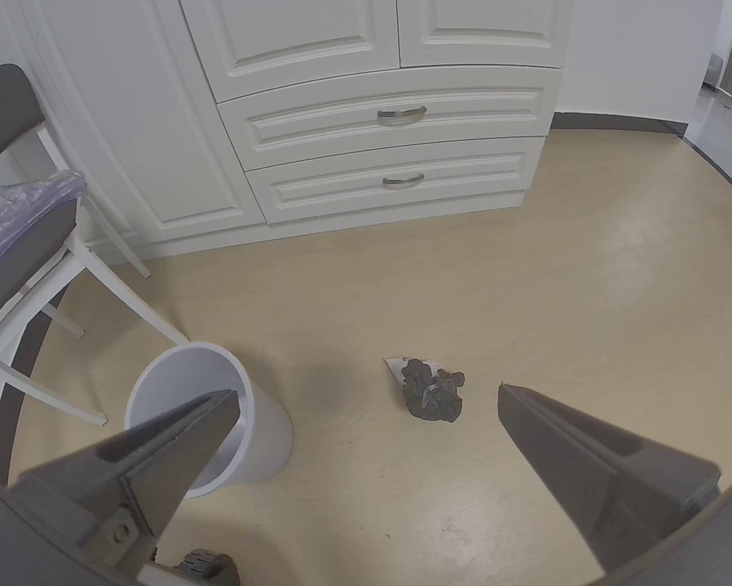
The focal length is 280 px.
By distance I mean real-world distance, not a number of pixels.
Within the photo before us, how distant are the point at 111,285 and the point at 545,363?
912 millimetres

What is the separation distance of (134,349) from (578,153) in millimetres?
1802

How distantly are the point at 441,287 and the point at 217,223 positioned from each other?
658mm

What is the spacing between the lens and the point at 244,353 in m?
0.653

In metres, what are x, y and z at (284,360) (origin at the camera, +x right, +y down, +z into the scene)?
(-0.186, 0.158, 0.636)

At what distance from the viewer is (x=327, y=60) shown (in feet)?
1.418

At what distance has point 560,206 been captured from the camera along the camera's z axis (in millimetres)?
808

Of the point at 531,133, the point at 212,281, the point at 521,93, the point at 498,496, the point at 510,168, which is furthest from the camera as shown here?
the point at 212,281

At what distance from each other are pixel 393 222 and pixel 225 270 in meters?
0.535

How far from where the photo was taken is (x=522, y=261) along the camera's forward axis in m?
0.710

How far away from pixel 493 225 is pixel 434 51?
0.521 meters

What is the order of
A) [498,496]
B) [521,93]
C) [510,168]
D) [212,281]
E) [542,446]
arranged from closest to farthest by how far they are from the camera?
[542,446] < [498,496] < [521,93] < [510,168] < [212,281]

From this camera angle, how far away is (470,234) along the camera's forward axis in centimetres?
78.3

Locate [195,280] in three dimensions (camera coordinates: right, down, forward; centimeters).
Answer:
(-52.8, -2.6, 79.6)

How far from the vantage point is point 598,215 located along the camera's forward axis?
0.770 meters

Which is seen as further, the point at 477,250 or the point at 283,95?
the point at 477,250

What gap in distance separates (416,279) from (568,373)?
423mm

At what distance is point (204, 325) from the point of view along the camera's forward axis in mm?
705

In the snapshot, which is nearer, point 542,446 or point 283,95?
point 542,446

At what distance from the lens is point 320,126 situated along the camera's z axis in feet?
1.799

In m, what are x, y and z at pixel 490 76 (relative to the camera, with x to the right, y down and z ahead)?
(0.275, -0.455, 0.469)

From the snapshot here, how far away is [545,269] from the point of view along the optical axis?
27.13 inches

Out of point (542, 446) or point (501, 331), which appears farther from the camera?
point (501, 331)
